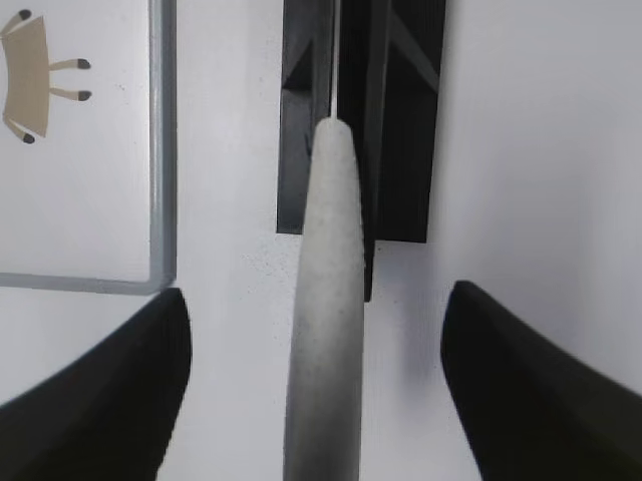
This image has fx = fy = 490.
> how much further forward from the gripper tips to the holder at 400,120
Around 14.1 centimeters
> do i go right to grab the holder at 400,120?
Yes
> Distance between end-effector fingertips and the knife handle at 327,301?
Around 0.9 centimeters
